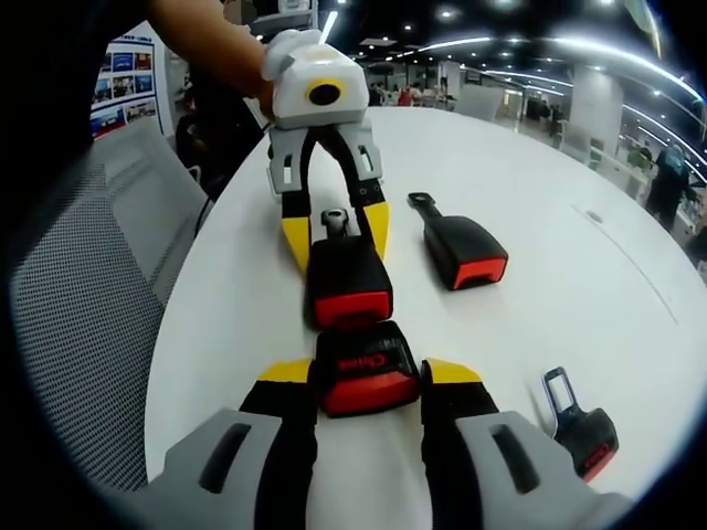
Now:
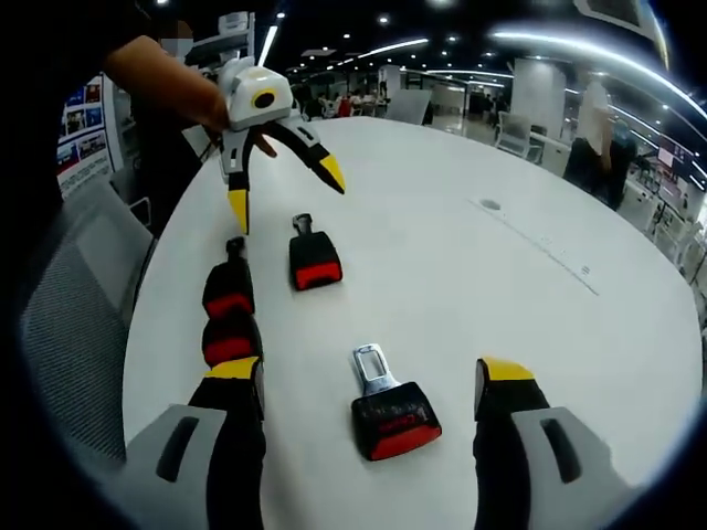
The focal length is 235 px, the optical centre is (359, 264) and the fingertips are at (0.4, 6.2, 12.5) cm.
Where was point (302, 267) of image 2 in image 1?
[465, 261]
